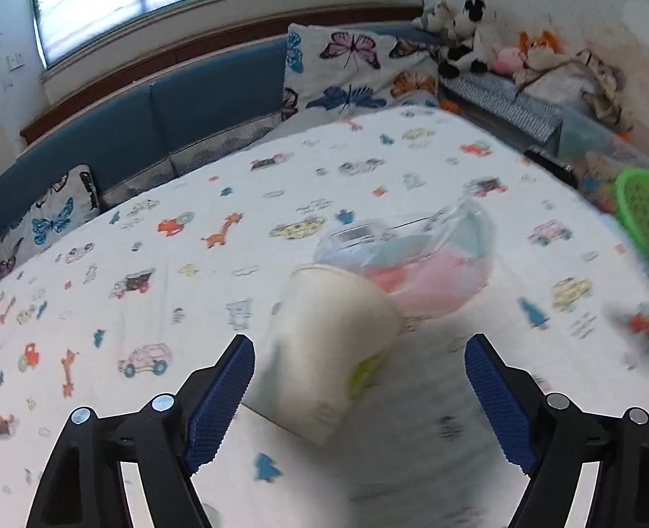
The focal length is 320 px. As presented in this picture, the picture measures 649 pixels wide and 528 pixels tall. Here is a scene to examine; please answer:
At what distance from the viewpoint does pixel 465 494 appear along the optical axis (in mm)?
129

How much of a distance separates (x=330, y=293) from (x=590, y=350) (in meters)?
0.194

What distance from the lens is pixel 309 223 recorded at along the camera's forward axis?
29.2 centimetres

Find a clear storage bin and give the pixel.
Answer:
(611, 151)

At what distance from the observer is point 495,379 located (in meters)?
0.082

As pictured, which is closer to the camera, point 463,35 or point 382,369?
point 382,369

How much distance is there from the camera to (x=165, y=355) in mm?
215

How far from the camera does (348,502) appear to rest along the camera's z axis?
0.138 meters

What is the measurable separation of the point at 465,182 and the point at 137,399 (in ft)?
1.199

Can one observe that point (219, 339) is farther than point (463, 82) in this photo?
No

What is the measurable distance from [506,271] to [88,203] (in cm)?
117.4

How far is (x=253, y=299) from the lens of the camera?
0.241 metres

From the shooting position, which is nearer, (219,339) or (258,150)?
(219,339)

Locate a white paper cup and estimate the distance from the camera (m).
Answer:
(325, 347), 0.147 m

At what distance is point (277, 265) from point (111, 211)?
292 mm

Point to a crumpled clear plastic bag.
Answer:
[410,259]

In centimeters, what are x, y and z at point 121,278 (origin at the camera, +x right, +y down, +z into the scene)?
(-20.8, 1.6, 27.7)

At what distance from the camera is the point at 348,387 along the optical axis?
0.146 meters

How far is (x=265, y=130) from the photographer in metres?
1.051

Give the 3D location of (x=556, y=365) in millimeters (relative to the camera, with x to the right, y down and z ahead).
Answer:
(155, 72, 166)
